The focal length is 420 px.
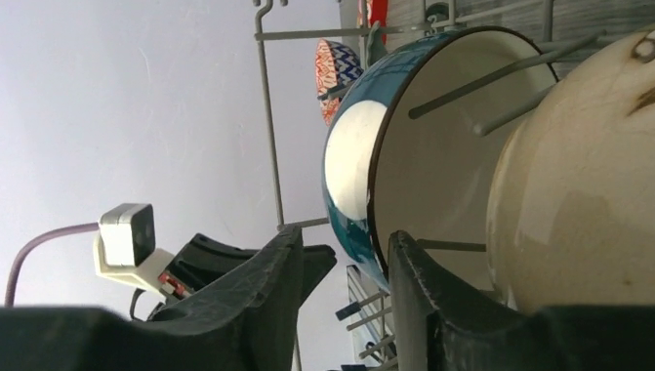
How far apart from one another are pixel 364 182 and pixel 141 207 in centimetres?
25.3

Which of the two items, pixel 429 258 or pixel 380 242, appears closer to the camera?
pixel 429 258

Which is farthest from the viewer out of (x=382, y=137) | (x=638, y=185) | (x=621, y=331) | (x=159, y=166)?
(x=159, y=166)

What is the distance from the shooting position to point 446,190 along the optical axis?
169 millimetres

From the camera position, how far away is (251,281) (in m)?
0.095

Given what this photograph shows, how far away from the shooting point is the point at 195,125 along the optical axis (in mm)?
706

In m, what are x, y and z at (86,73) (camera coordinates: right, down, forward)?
(-0.359, -0.167, 0.649)

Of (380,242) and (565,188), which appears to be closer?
(565,188)

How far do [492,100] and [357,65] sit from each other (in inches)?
13.97

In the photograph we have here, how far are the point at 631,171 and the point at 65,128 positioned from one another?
747 millimetres

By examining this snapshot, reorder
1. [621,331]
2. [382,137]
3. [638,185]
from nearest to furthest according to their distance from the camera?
1. [621,331]
2. [638,185]
3. [382,137]

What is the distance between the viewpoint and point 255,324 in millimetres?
75

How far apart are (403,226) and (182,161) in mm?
619

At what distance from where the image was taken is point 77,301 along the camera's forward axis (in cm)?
72.5

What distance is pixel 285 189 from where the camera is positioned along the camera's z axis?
77.4 centimetres

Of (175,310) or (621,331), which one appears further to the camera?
(175,310)

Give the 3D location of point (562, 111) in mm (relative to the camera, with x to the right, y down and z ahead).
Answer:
(47, -15, 81)

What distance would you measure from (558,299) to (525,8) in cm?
23.0

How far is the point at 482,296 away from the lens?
0.276ft

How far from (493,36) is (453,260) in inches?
3.37

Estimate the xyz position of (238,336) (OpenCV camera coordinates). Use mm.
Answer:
(-13, 23, 65)

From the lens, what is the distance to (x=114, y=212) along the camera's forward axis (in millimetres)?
328

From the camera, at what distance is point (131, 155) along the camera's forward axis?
0.693 meters
